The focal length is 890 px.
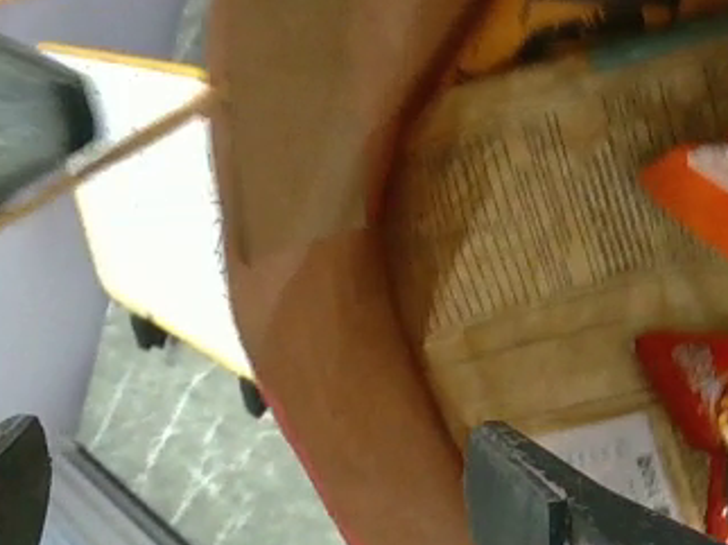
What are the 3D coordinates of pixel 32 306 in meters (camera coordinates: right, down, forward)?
(-0.297, 0.030, 0.775)

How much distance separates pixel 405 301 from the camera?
0.344 meters

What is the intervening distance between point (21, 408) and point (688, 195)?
0.674 meters

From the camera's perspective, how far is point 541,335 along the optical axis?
323 mm

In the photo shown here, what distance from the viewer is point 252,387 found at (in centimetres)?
59.0

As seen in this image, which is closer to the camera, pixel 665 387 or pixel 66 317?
pixel 665 387

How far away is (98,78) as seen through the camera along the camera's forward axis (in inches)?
23.17

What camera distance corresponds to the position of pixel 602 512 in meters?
0.099

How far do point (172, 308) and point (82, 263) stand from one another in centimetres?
19.7

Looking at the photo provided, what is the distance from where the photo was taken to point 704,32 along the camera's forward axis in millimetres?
297

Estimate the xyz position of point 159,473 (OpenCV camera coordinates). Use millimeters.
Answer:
(-166, 163, 702)

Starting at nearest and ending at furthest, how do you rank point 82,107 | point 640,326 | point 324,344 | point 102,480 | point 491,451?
point 491,451
point 82,107
point 324,344
point 640,326
point 102,480

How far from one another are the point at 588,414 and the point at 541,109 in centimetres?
10.5

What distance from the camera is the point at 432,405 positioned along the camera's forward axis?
0.344 metres

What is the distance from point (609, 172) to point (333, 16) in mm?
131

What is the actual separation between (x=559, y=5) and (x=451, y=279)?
9.9cm

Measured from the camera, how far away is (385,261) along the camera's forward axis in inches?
13.55

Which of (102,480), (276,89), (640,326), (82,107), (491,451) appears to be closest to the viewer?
(491,451)

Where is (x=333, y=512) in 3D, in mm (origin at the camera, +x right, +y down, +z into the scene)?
(-9, 69, 252)

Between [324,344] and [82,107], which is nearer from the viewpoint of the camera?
[82,107]

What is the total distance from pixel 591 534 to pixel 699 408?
0.668 feet

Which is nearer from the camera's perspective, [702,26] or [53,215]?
[702,26]

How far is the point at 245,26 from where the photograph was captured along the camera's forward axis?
0.184m
